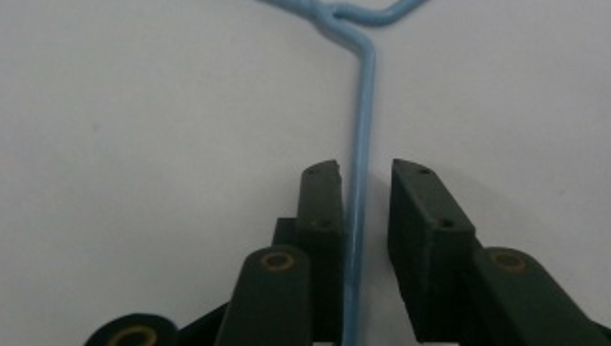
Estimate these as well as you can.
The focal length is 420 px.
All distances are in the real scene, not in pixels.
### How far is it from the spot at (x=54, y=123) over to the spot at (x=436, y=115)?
I get 4.6 in.

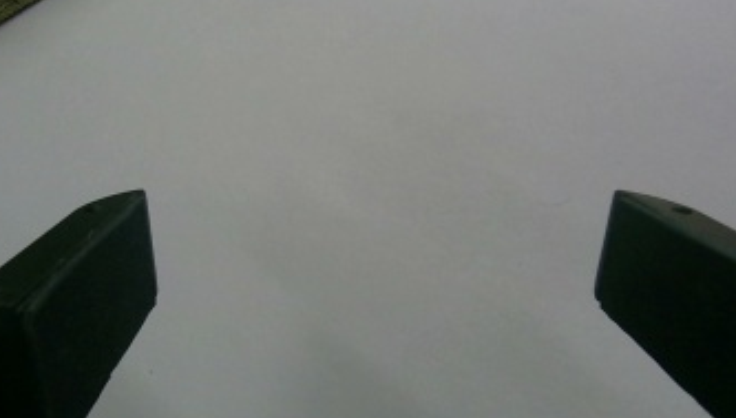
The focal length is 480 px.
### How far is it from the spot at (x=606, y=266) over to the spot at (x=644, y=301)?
I get 0.4 in.

